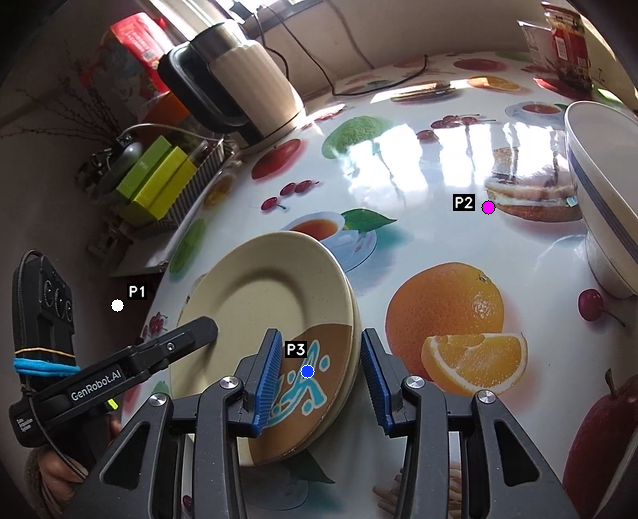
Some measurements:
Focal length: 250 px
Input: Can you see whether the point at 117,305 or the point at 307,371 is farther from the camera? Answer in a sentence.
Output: The point at 117,305 is more distant.
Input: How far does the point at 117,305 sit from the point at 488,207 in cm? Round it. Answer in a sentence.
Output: The distance is about 116 cm.
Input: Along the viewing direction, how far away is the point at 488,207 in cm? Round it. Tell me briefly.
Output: Close to 13 cm.
